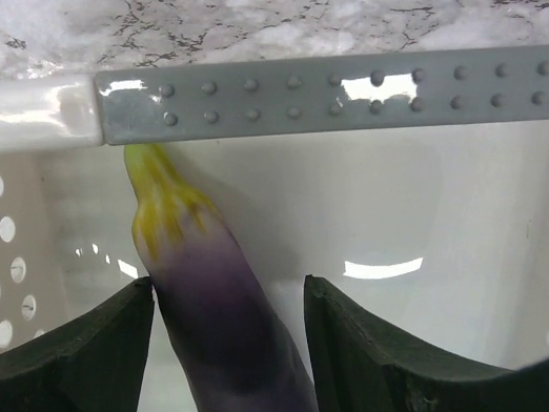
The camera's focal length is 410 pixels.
<question>Suppose the image is cut down the middle and the two halves trade places. Would the part of the white basket @ column 445, row 227 then sit in the left-hand half? Format: JSON</question>
<answer>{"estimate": "yes"}</answer>
<question>When adding a border on one side to centre the white basket @ column 445, row 227, which side is left without a border, left or right? Format: JSON</question>
<answer>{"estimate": "left"}</answer>
